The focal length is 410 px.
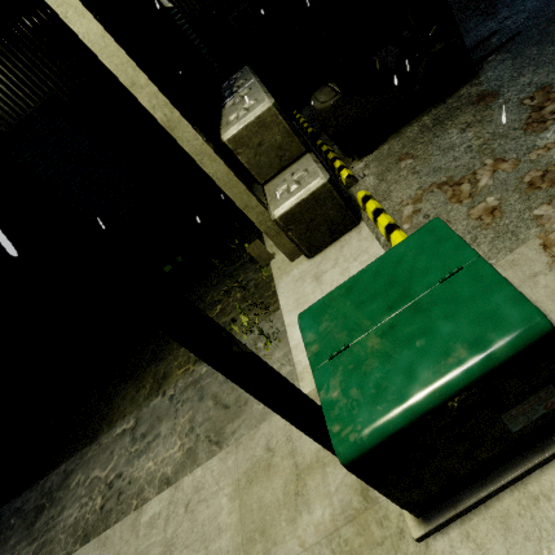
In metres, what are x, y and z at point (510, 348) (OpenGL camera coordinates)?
(1.22, -0.37, -2.09)

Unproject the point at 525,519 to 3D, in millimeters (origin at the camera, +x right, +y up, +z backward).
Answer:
(1517, -1459, -2517)

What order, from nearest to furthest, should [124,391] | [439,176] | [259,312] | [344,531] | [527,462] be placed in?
[527,462]
[344,531]
[439,176]
[259,312]
[124,391]

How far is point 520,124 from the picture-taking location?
4.87m

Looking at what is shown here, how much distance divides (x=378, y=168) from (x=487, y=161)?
1.86 meters

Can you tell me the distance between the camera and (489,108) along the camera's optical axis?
18.1 feet

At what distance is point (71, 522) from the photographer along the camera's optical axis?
6.44 meters

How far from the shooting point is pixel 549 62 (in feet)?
17.3

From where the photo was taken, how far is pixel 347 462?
235cm

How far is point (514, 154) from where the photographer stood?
15.2 ft

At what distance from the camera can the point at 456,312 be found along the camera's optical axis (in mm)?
2394

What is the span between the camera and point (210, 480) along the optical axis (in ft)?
14.5

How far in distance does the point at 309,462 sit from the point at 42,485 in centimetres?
599

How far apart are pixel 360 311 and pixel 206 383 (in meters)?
4.21

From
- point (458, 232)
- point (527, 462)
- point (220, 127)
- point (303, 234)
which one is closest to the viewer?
point (527, 462)

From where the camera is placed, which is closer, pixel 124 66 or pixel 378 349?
pixel 378 349

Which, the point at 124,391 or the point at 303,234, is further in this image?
the point at 124,391

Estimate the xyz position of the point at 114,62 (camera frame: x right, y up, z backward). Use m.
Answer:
(-1.79, 2.39, -4.60)

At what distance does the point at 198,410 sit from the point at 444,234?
4603 mm

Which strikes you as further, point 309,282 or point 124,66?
point 309,282

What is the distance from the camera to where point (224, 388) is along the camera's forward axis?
6.17 metres

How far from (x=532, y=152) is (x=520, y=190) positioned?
66 cm

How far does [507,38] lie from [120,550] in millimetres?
8975
